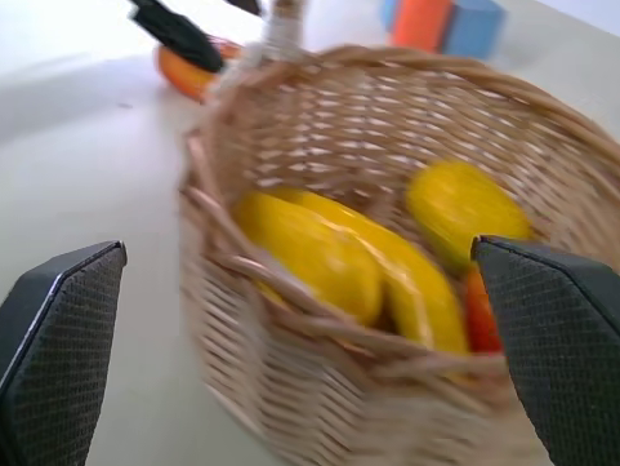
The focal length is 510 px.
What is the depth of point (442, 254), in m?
0.271
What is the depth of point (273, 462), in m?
0.203
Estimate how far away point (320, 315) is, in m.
0.140
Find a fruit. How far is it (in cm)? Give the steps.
Pixel: (458, 205)
Endpoints: (424, 235), (500, 189)
Size in pixels = √((500 - 424)² + (235 - 189)²) = 89 px
True size ≈ 4.6 cm
Depth = focal length · true size / size in pixels = 510 · 4.6 / 89 = 26.4 cm
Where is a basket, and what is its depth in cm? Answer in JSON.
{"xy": [366, 407], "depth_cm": 14.7}
